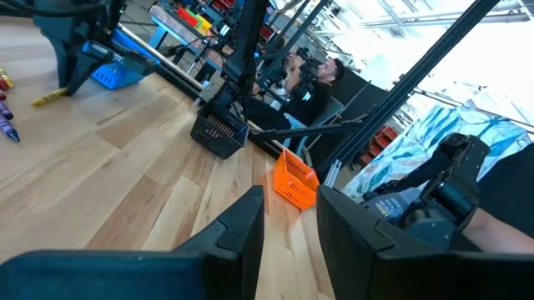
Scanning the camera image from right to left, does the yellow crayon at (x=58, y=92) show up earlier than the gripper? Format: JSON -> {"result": "no"}
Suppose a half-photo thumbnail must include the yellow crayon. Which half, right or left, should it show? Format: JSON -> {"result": "left"}
